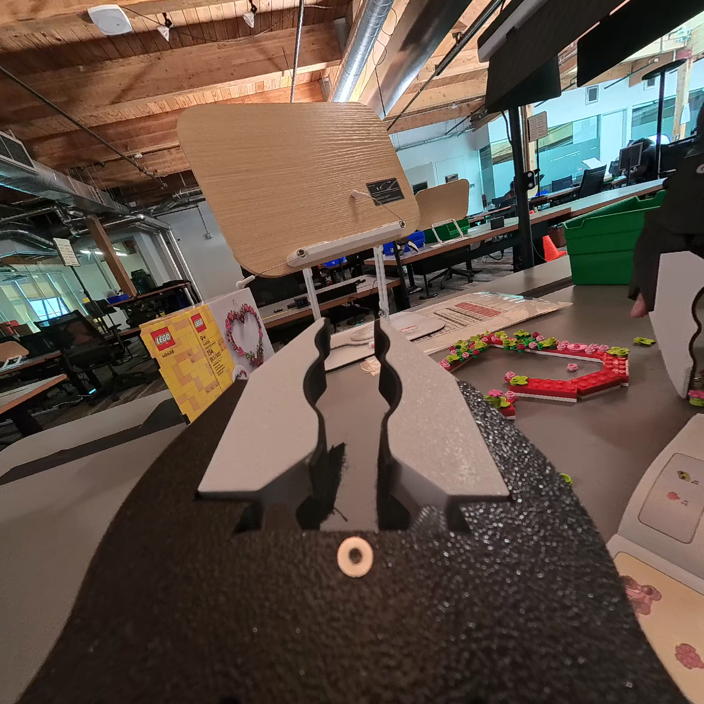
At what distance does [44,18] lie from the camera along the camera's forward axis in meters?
2.265

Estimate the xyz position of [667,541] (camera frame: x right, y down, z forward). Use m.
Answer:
(0.140, 0.084, 0.131)

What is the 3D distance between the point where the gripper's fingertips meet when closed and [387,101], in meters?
5.115

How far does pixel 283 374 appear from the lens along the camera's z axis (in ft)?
0.318

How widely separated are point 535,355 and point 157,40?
16.420 ft

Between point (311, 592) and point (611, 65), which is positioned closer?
point (311, 592)

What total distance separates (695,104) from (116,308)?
9743mm

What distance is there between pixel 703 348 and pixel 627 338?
0.166 feet

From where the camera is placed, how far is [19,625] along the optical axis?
0.613ft

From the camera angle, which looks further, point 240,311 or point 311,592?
point 240,311

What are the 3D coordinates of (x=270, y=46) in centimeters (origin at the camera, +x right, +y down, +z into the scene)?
(-99.2, -371.2, 359.2)

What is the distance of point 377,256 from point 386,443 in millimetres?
494

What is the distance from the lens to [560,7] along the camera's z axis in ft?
1.278

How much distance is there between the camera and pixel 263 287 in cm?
269.3

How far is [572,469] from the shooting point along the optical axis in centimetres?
18.3

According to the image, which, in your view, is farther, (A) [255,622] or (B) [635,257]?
(B) [635,257]

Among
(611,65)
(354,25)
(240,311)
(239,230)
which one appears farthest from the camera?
(354,25)

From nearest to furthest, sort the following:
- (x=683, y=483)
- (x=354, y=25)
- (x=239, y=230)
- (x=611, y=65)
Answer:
(x=683, y=483)
(x=239, y=230)
(x=611, y=65)
(x=354, y=25)

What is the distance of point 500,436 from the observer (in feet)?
0.250

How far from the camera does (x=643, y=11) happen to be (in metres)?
0.456

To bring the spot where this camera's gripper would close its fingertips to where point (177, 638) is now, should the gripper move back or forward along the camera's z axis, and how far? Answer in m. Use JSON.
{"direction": "back", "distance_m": 0.111}

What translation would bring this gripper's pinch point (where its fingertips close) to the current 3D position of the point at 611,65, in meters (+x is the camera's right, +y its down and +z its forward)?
(0.452, -0.484, 0.363)

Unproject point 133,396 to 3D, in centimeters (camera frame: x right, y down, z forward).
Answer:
(-253.4, 51.3, 342.7)

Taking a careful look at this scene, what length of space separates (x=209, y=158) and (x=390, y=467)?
45.3 centimetres

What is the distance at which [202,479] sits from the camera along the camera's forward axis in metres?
0.065

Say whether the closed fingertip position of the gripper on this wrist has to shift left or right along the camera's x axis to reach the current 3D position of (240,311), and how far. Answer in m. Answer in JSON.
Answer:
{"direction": "left", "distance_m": 0.174}

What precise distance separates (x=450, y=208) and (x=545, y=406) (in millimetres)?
1920
